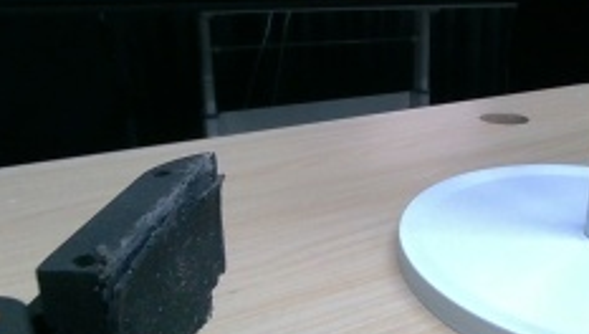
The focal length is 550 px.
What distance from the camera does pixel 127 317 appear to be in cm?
7.2

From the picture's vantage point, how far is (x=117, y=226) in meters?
0.078

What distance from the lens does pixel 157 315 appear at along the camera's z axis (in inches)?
3.18

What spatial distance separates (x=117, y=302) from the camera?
7.0 centimetres

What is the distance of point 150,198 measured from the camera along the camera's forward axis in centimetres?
8.6
